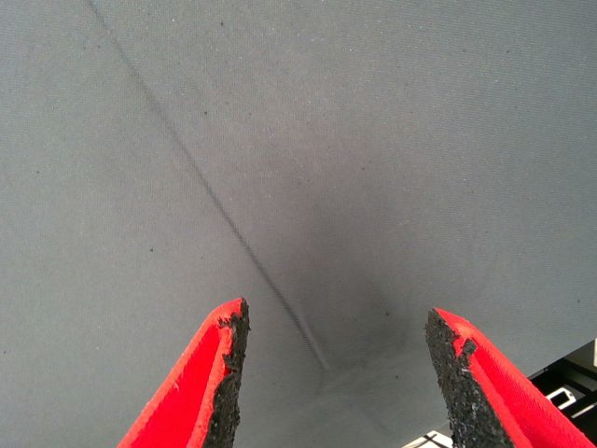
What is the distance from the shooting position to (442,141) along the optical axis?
192 millimetres

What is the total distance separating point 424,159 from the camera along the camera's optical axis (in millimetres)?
193

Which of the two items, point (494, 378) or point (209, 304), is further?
point (209, 304)

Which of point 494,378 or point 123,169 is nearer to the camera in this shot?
point 494,378

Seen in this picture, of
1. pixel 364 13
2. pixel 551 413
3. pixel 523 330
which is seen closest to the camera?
pixel 551 413

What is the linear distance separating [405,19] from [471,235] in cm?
11.9

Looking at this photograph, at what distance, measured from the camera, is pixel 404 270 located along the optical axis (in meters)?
0.20

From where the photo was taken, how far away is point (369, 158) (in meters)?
0.19

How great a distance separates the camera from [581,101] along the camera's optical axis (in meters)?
0.19

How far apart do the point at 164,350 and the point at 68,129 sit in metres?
0.13

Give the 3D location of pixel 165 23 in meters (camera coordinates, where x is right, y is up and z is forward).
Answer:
(-0.068, 0.100, 0.176)

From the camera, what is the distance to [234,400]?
0.249ft

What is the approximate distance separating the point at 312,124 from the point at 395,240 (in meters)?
0.08

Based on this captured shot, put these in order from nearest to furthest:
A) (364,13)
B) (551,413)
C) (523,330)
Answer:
(551,413) < (364,13) < (523,330)

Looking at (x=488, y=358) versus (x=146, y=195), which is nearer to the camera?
(x=488, y=358)

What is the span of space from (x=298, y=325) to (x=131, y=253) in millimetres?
98

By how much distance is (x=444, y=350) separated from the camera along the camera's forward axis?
85mm

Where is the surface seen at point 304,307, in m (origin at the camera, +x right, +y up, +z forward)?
(0.000, -0.044, 0.202)

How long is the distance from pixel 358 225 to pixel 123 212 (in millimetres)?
124

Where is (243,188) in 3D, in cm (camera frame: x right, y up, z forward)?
(-3.2, 2.1, 19.0)

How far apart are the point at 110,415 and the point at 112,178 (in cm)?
13.6

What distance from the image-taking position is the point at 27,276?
7.58 inches

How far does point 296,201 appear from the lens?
0.19 m
